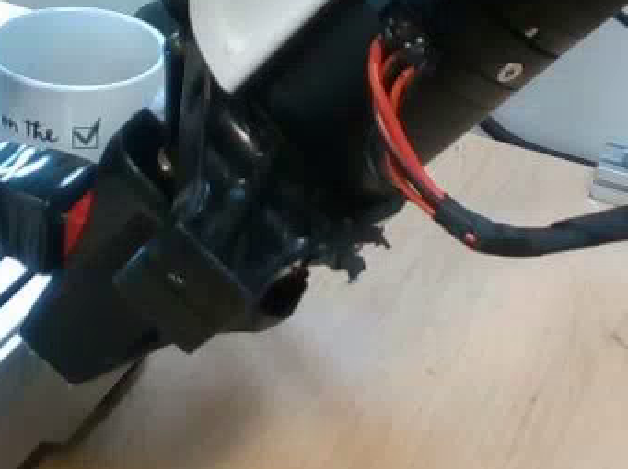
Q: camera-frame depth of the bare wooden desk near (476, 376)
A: 48.2 centimeters.
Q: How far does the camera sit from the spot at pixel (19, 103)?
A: 47.1 centimeters.
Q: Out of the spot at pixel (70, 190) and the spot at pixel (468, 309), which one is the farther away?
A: The spot at pixel (468, 309).
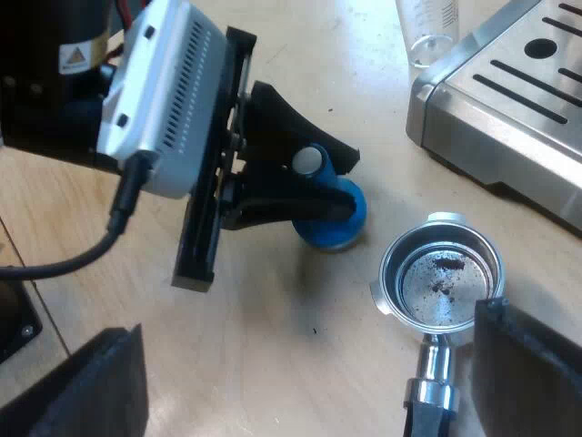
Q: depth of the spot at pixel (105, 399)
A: 8.7 centimeters.
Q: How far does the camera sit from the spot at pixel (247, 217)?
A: 31.8 centimeters.
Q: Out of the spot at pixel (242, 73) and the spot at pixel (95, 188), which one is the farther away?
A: The spot at pixel (95, 188).
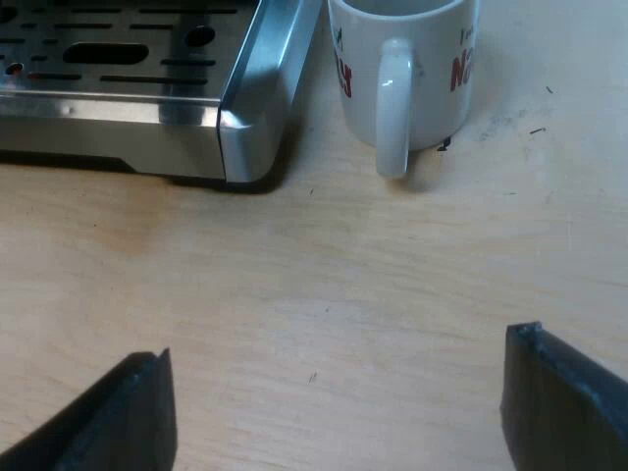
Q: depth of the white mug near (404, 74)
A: 28.9 centimeters.
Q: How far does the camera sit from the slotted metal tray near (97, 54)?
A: 37.4 centimeters.
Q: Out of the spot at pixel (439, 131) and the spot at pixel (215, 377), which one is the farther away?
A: The spot at pixel (439, 131).
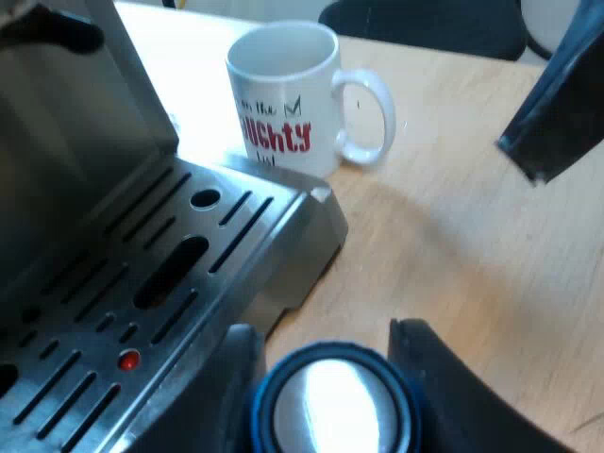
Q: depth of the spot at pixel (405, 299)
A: 35.5 centimeters.
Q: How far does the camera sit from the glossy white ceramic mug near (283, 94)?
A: 38.2 centimeters.
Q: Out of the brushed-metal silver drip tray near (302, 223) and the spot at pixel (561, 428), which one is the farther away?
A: The brushed-metal silver drip tray near (302, 223).
